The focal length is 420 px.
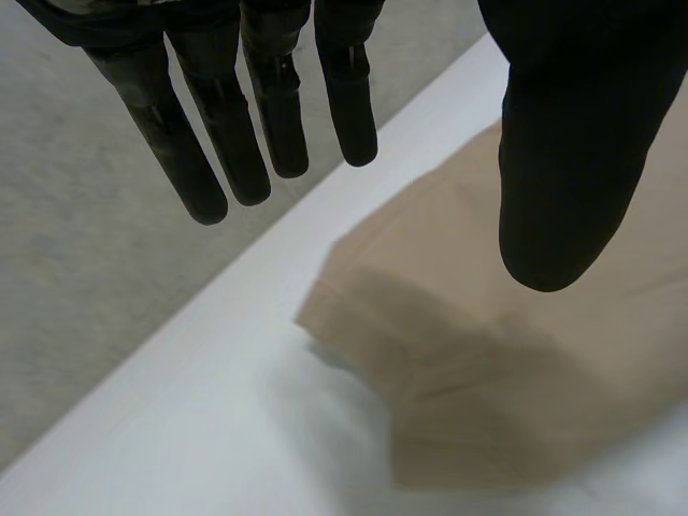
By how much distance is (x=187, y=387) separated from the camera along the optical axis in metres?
0.42

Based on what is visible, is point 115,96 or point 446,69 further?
point 446,69

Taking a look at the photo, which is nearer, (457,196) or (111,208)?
(457,196)

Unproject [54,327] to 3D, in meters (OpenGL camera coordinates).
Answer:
(-0.354, -0.080, -0.510)

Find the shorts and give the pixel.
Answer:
[516, 356]

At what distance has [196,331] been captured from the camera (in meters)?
0.50

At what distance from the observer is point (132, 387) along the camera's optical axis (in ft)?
1.58

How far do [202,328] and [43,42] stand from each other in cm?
36.4

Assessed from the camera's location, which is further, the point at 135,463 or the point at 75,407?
the point at 75,407

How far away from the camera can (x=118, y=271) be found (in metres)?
0.54

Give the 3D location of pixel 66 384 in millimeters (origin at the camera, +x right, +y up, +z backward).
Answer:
(-350, -154, -524)

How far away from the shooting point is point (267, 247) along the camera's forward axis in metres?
0.57

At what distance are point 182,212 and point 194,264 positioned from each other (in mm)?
74

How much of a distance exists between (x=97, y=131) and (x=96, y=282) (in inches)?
7.24

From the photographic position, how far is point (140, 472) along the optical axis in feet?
1.17

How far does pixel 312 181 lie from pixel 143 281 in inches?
10.99

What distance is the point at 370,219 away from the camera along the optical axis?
1.420ft

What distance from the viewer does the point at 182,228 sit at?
22.31 inches
